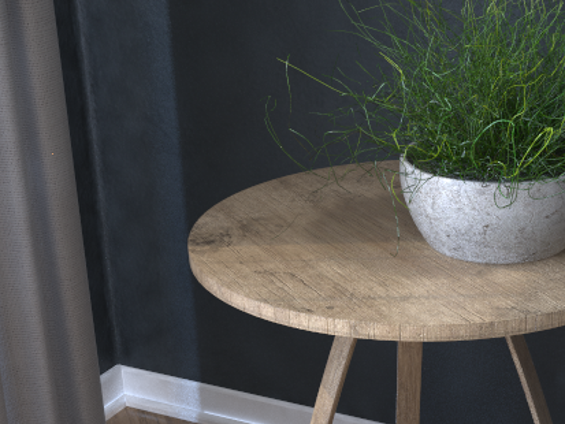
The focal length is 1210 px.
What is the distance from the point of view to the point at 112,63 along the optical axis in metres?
2.18

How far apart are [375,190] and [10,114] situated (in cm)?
52

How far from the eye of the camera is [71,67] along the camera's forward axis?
2.18 meters

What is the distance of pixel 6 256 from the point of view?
5.90ft

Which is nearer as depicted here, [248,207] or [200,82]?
[248,207]

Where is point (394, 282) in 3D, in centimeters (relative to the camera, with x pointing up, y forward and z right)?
(-8, 136, 13)

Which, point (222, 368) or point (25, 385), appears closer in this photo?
point (25, 385)

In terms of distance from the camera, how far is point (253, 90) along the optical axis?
80.6 inches

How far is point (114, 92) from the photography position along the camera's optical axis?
2.19 metres

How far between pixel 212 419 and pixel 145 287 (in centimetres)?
28

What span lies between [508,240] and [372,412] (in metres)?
0.84

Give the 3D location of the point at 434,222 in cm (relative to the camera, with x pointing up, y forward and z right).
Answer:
(-1, 140, 18)

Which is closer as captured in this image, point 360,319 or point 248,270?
point 360,319

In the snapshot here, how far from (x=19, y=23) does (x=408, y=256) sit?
697mm

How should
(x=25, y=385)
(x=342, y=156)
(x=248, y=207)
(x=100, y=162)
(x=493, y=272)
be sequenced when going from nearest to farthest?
(x=493, y=272), (x=248, y=207), (x=25, y=385), (x=342, y=156), (x=100, y=162)

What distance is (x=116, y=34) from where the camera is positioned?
215 cm

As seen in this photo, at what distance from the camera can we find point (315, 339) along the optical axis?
2.14 metres

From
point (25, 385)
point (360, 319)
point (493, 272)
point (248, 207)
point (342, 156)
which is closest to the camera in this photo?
point (360, 319)

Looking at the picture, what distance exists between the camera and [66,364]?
1.96m

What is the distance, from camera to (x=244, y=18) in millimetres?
2012

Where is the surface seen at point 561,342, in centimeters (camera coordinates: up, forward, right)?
(-21, 190, 44)

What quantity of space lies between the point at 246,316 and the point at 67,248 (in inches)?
17.1

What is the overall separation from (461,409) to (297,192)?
0.58 meters
